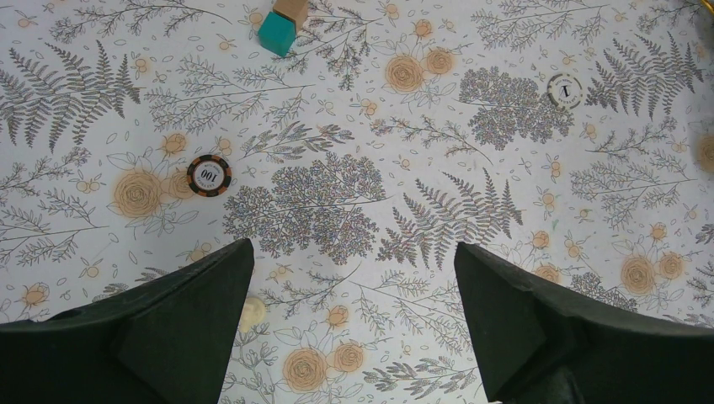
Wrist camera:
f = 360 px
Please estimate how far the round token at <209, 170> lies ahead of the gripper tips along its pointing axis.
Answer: approx. 15.7 centimetres
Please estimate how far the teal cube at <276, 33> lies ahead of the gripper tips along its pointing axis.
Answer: approx. 25.2 centimetres
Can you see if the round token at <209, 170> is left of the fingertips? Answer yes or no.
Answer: yes
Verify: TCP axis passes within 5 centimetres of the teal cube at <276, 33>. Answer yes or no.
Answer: no
